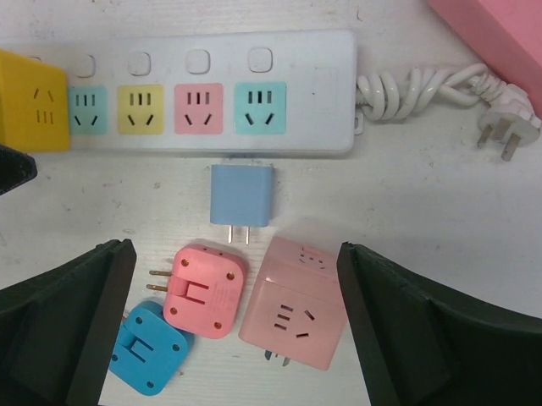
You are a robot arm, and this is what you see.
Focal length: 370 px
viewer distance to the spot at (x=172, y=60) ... 242 mm
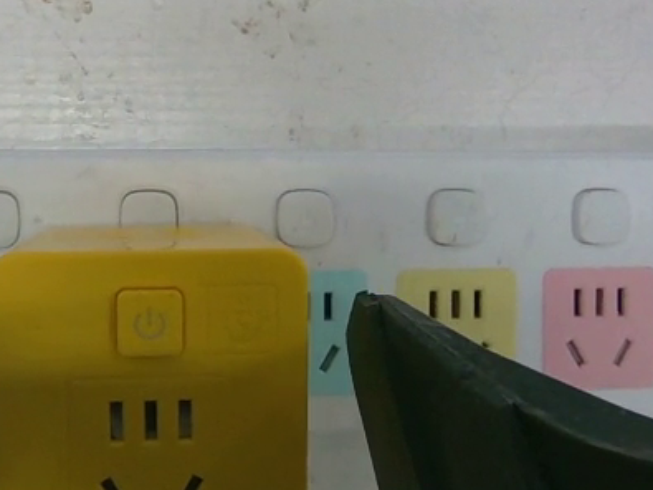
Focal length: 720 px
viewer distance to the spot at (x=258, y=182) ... 192 mm
